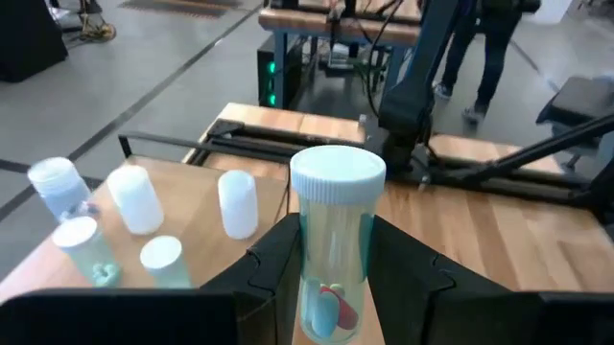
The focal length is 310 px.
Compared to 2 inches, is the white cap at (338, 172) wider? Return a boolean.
False

